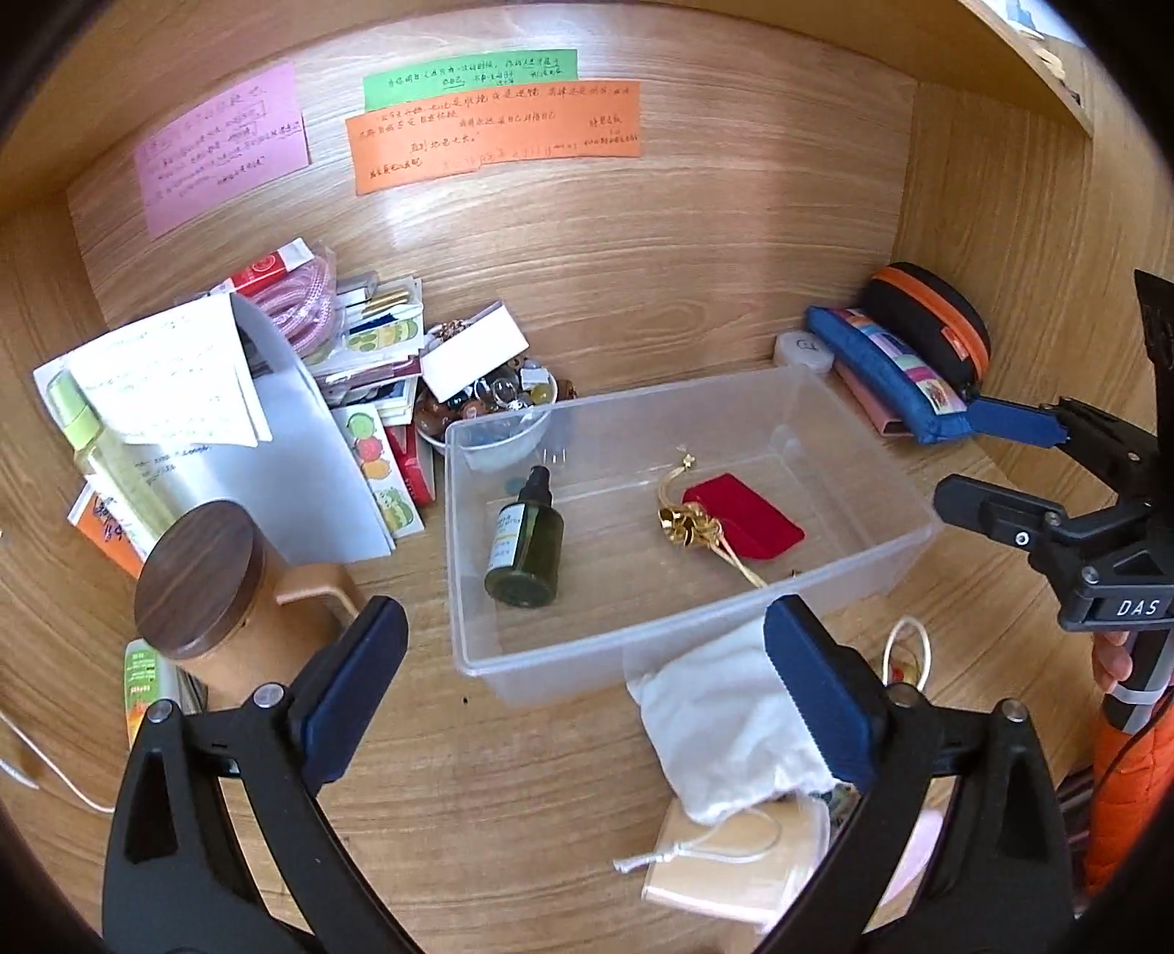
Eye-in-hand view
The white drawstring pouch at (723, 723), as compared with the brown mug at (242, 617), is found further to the right in the image.
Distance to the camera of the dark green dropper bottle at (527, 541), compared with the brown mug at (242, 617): farther.
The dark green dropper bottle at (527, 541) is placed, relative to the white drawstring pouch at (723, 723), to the left in this shot.
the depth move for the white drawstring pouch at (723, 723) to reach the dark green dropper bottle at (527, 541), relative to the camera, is farther
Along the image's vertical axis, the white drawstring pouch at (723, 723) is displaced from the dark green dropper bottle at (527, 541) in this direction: down.
